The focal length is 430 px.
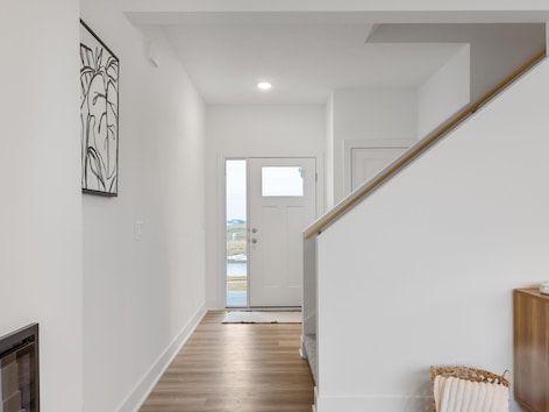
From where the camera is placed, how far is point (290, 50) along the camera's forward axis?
11.9ft

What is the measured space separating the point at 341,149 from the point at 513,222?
8.61ft

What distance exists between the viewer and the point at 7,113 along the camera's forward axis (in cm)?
116

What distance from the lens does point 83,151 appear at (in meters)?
1.79

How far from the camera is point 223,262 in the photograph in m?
5.39

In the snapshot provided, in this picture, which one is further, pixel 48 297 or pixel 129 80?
pixel 129 80

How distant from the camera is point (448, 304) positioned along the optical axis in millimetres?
2393

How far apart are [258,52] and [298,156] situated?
1913 millimetres

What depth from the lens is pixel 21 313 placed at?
123 cm

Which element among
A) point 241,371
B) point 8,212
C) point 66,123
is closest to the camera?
point 8,212

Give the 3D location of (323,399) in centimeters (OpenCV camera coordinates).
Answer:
(27, 107, 236)

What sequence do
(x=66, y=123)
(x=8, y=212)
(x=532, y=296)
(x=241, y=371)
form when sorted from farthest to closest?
(x=241, y=371) > (x=532, y=296) > (x=66, y=123) > (x=8, y=212)

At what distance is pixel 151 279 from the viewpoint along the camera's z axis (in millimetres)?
2878

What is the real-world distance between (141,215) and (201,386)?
1.21 meters

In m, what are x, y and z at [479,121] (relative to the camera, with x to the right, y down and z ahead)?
(1.14, -0.47, 2.43)

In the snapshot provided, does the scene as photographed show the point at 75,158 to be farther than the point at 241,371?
No

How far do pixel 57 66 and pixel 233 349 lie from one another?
2.83 meters

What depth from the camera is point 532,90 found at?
2.42 meters

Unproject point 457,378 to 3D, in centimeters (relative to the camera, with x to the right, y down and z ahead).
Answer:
(89, 84, 208)

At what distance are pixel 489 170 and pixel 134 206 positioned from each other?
203cm

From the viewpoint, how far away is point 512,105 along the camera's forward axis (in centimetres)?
242

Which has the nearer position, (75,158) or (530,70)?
(75,158)

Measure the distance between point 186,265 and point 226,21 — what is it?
2399 mm
